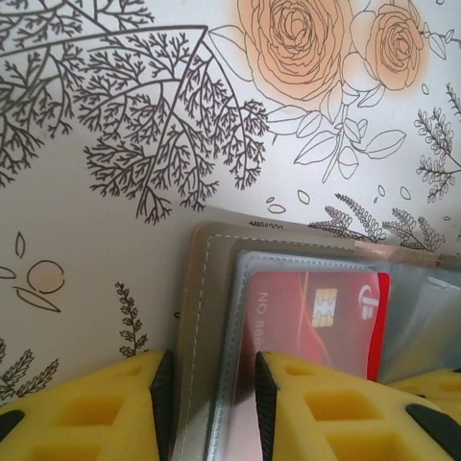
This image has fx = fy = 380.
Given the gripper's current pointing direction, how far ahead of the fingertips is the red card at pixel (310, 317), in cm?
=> 1.3 cm.
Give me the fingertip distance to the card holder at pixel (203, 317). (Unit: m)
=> 0.015 m.
